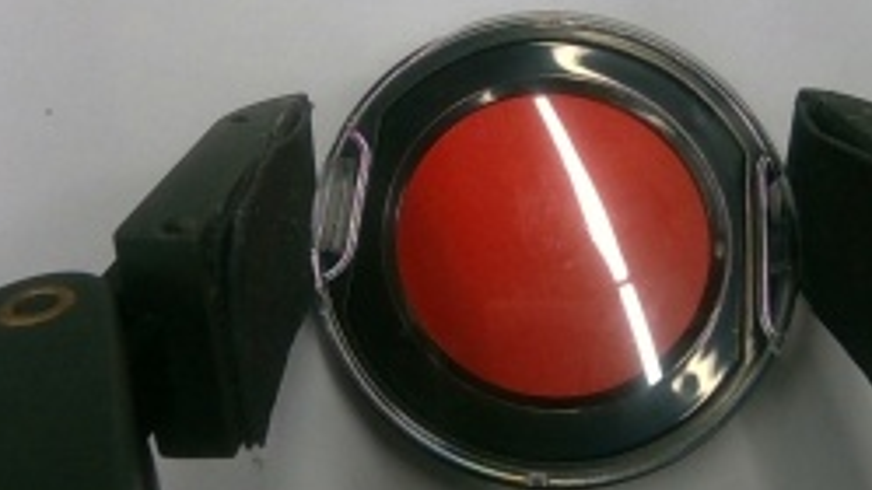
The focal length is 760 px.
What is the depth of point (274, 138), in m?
0.081
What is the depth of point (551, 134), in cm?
10.1
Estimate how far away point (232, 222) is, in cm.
6.7
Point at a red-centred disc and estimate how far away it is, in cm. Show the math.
Location: (555, 250)
Endpoints: (397, 248), (709, 248)
Size in pixels = 709 - 397 = 312 px
Physical size ≈ 3.9 cm
Depth = focal length * physical size / size in pixels = 760 * 3.9 / 312 = 9.5 cm
